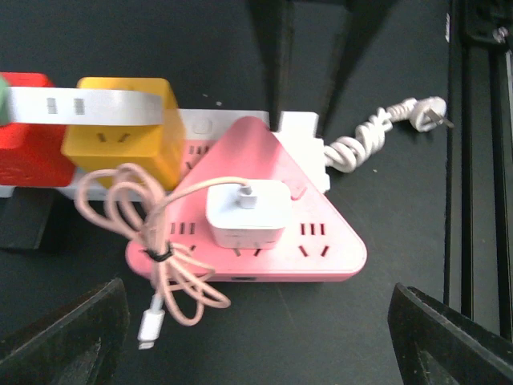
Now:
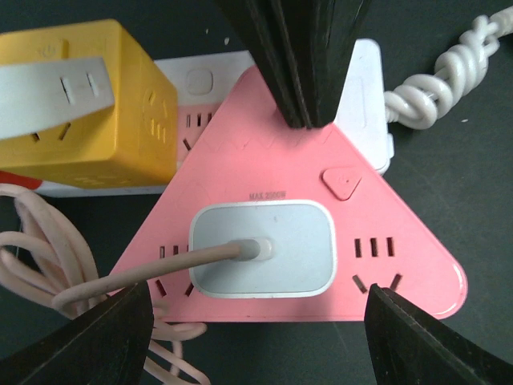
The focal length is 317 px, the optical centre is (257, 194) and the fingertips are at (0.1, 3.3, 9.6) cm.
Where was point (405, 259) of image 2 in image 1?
[331, 237]
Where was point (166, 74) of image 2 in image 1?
[181, 117]
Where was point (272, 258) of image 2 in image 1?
[255, 208]
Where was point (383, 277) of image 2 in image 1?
[317, 247]
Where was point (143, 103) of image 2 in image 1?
[172, 129]
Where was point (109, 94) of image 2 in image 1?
[161, 117]
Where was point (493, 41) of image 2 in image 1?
[388, 123]
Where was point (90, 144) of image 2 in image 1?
[140, 146]
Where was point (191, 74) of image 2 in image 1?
[196, 121]
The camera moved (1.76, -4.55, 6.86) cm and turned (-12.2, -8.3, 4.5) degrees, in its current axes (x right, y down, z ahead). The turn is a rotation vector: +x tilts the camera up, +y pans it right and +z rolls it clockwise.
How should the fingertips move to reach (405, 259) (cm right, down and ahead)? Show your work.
Match in image 1: (331, 237)
Lens distortion: small
With the camera's turn undone = (331, 237) rotated by (12.2, 8.3, -4.5) degrees = (382, 161)
Shift in y = 161 - 259 = -98 px
Pixels from centre = 161 - 194 = -33 px
Depth = (focal length · move down - pixels from centre · move ahead) / shift = (317 · (-4.55) - (-33) · 6.86) / (-98) = (-1442.35 - (-226.38)) / (-98) = -1215.97 / (-98) = 12.4 cm
Right of the camera = (x - centre x) · depth / focal length = (405 - 257) · 12.4 / 317 = 5.8 cm
Down from the camera = (y - centre y) · depth / focal length = (259 - 194) · 12.4 / 317 = 2.5 cm
Offset = (right, down, depth) - fingertips = (5.8, 2.5, 12.4) - (0.1, 3.3, 9.6) = (5.7, -0.8, 2.8) cm
Between the fingers? no
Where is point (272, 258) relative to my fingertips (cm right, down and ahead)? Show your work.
Match in image 1: (255, 208)
Lens distortion: small
With the camera's turn undone = (255, 208) rotated by (12.2, 8.3, -4.5) degrees = (300, 138)
Shift in y = 138 - 258 = -120 px
Pixels from centre = 138 - 194 = -56 px
Depth = (focal length · move down - pixels from centre · move ahead) / shift = (317 · (-4.55) - (-56) · 6.86) / (-120) = (-1442.35 - (-384.16)) / (-120) = -1058.19 / (-120) = 8.8 cm
Right of the camera = (x - centre x) · depth / focal length = (272 - 257) · 8.8 / 317 = 0.4 cm
Down from the camera = (y - centre y) · depth / focal length = (258 - 194) · 8.8 / 317 = 1.8 cm
Offset = (right, down, depth) - fingertips = (0.4, 1.8, 8.8) - (0.1, 3.3, 9.6) = (0.3, -1.5, -0.8) cm
Between the fingers? maybe
